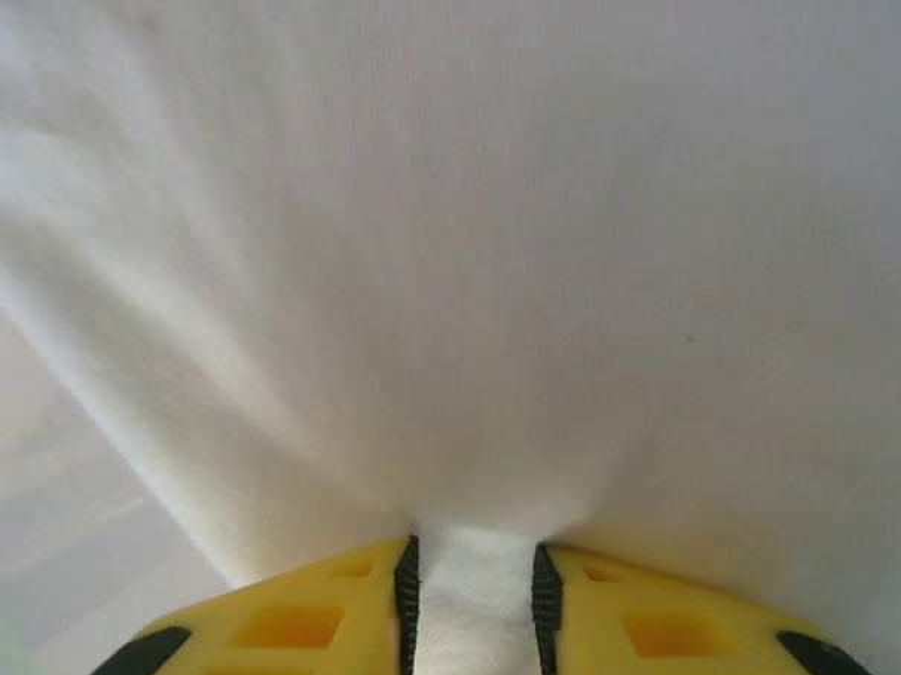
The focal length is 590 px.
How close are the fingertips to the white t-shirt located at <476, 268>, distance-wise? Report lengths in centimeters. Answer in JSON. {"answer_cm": 5.0}
